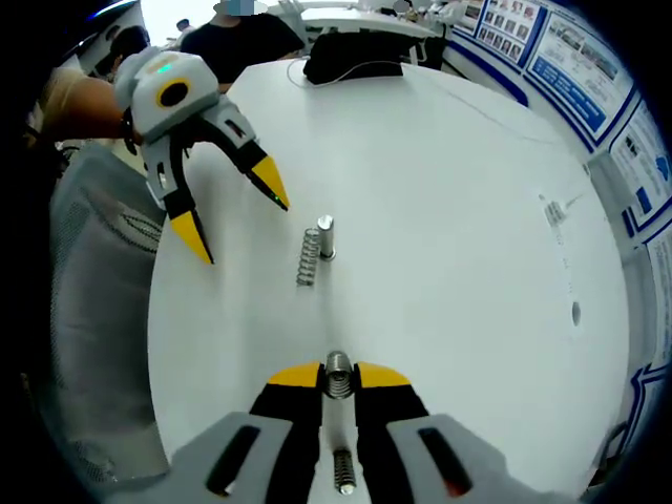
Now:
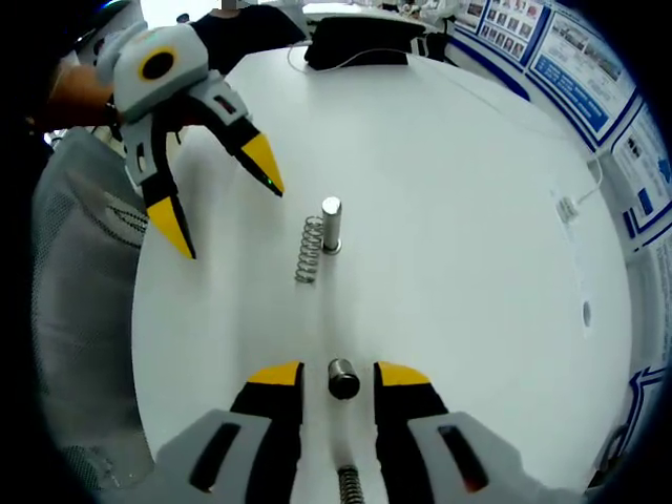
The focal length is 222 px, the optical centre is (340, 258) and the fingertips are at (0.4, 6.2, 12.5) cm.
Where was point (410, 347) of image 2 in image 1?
[396, 347]
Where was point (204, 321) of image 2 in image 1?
[218, 321]
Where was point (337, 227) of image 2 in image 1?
[331, 239]
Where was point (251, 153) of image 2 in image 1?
[260, 174]
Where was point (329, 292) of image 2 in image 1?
[326, 294]
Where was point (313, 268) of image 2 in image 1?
[312, 273]
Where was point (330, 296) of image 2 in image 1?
[327, 298]
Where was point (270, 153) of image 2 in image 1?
[276, 173]
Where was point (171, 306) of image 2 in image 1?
[188, 307]
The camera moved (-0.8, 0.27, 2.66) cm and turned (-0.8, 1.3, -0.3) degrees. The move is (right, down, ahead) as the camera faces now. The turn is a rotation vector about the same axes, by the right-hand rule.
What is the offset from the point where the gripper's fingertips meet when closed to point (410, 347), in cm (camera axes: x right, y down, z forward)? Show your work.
Match in image 1: (396, 347)
Lens distortion: small
Corrected for the turn = (396, 347) rotated by (0.8, -1.3, 0.3) degrees = (390, 343)
Shift in x = 390 - 410 = -20 px
Pixels from centre = 390 - 340 = 50 px
Depth = (focal length * move right - pixels from centre * move ahead) / shift = (222 * (-0.8) - 50 * 2.66) / (-20) = (-177.6 - 133) / (-20) = -310.6 / (-20) = 15.5 cm
Right of the camera: about 5.4 cm
Down from the camera: about 6.8 cm
From the fingertips = (right, down, depth) - fingertips = (5.4, 6.8, 15.5) - (0.4, 6.2, 12.5) = (5.0, 0.6, 3.0) cm
Between the fingers? no
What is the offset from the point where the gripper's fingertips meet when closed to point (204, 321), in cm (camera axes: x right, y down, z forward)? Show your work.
Match in image 1: (218, 321)
Lens distortion: too large to triangulate
Estimated depth: about 15.2 cm
Right of the camera: about -11.2 cm
Down from the camera: about 5.2 cm
From the fingertips = (right, down, depth) - fingertips = (-11.2, 5.2, 15.2) - (0.4, 6.2, 12.5) = (-11.6, -1.0, 2.7) cm
Between the fingers? no
